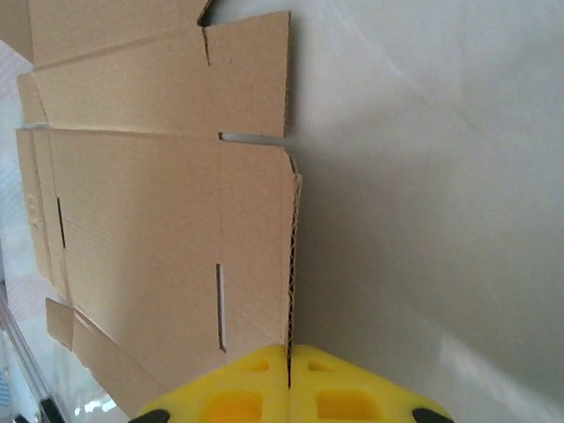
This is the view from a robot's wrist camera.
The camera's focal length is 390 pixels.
How far does the camera sit from the point at (x=372, y=19)? (in m)
=> 0.098 m
The point at (x=0, y=332) and the point at (x=29, y=161): which is further from the camera?
=> The point at (x=0, y=332)
Which is farther from the spot the photo was taken from, the point at (x=509, y=82) or the point at (x=137, y=226)?
=> The point at (x=137, y=226)
Distance of the point at (x=26, y=80) from camera < 0.1 m?
=> No
I'd like the distance from the camera to the point at (x=113, y=117). (in m)
=> 0.205 m
What is the Euclidean distance between the point at (x=26, y=80) and the point at (x=137, y=226)? (in m)
=> 0.181 m
